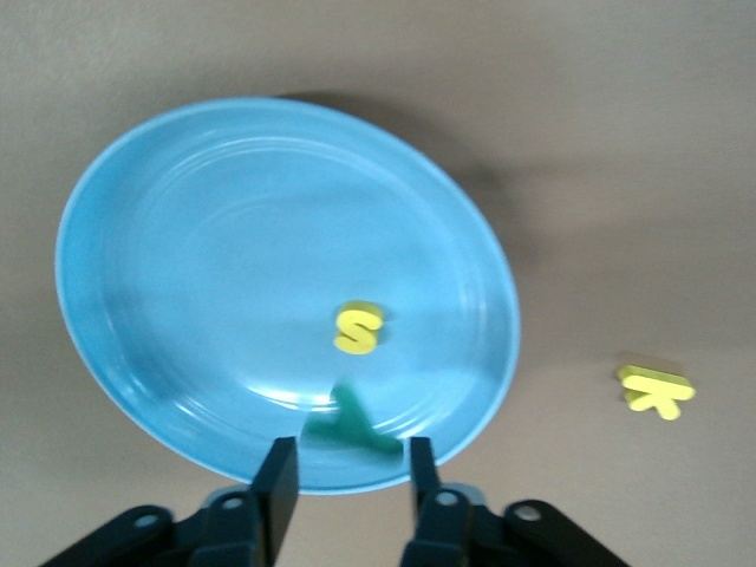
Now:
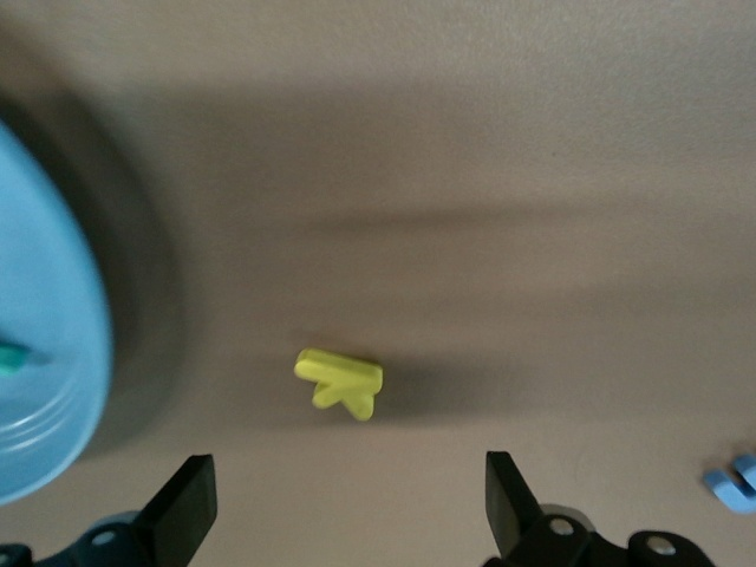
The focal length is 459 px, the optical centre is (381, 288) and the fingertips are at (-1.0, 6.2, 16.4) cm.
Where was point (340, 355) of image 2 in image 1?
[654, 369]
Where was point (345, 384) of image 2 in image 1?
[662, 393]
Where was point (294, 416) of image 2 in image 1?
[611, 415]
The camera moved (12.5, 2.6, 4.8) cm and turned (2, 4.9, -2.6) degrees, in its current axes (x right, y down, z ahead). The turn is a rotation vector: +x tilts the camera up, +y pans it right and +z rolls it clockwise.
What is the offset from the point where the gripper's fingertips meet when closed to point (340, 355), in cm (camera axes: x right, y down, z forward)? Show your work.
Match in image 1: (654, 369)
Lens distortion: small
Without the rotation = (654, 369) rotated by (-2, -4.9, 2.6) degrees = (601, 393)
Shift in x = 601 - 340 = 261 px
Pixels from centre = 601 - 381 = 220 px
Depth = (focal length * move right - pixels from centre * move ahead) / shift = (459 * 12.5 - 220 * 4.8) / 261 = (5737.5 - 1056) / 261 = 4681.5 / 261 = 17.9 cm
Right of the camera = (x - centre x) * depth / focal length = (340 - 381) * 17.9 / 459 = -1.6 cm
Down from the camera = (y - centre y) * depth / focal length = (355 - 288) * 17.9 / 459 = 2.6 cm
From the fingertips = (right, down, depth) - fingertips = (-1.6, 2.6, 17.9) - (-1.0, 6.2, 16.4) = (-0.6, -3.6, 1.5) cm
Between the fingers? no
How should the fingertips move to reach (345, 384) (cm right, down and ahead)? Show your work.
Match in image 1: (662, 393)
Lens distortion: small
Without the rotation = (662, 393) rotated by (-2, -4.9, 2.6) degrees = (608, 416)
Shift in x = 608 - 345 = 263 px
Pixels from centre = 608 - 381 = 227 px
Depth = (focal length * move right - pixels from centre * move ahead) / shift = (459 * 12.5 - 227 * 4.8) / 263 = (5737.5 - 1089.6) / 263 = 4647.9 / 263 = 17.7 cm
Right of the camera = (x - centre x) * depth / focal length = (345 - 381) * 17.7 / 459 = -1.4 cm
Down from the camera = (y - centre y) * depth / focal length = (384 - 288) * 17.7 / 459 = 3.7 cm
From the fingertips = (right, down, depth) - fingertips = (-1.4, 3.7, 17.7) - (-1.0, 6.2, 16.4) = (-0.4, -2.5, 1.3) cm
Between the fingers? no
